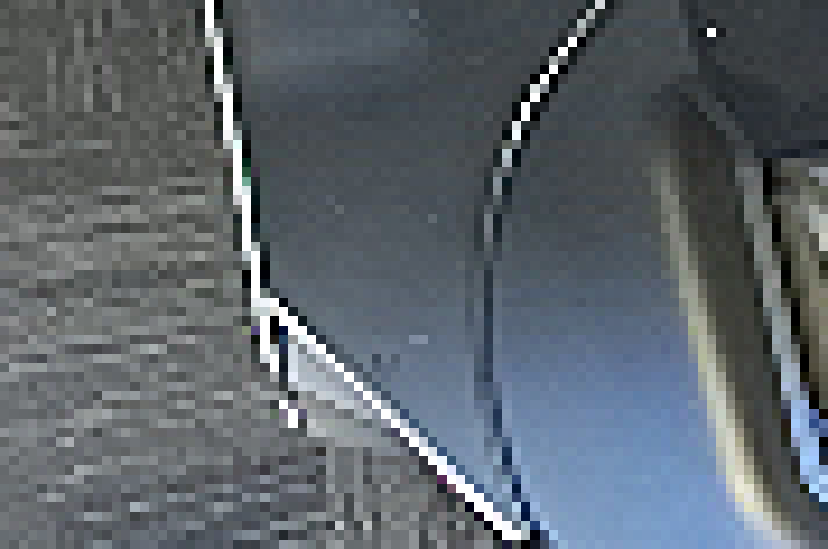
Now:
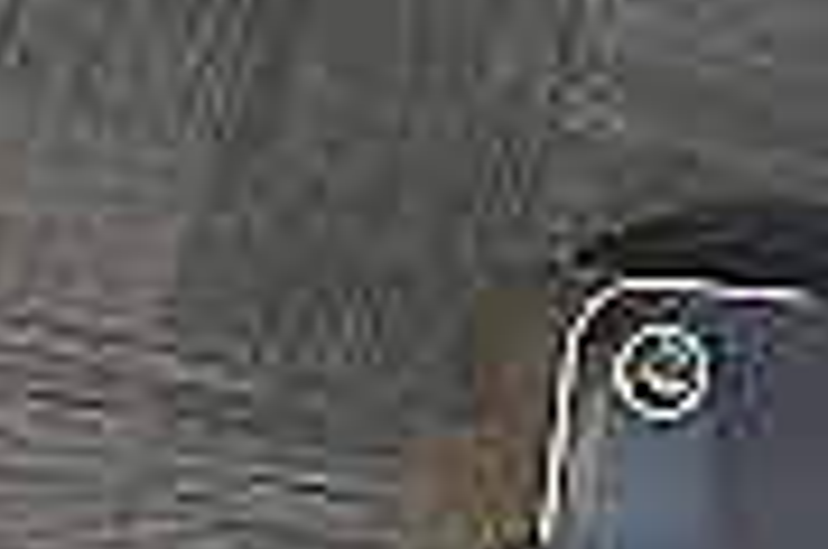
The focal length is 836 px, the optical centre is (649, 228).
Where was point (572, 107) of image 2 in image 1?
out of view
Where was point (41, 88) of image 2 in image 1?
out of view
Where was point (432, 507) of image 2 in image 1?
hidden
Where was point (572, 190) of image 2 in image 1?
out of view
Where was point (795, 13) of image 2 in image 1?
out of view
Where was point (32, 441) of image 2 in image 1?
out of view
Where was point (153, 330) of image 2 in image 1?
out of view
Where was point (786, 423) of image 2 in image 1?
out of view
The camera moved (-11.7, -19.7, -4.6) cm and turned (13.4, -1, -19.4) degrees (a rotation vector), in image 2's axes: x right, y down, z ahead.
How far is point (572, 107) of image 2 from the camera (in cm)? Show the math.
Same point in image 1: out of view, so can't triangulate
Depth by eye ~ 76.8 cm
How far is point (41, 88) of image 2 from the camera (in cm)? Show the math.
Same point in image 1: out of view, so can't triangulate
Depth by eye ~ 66.1 cm
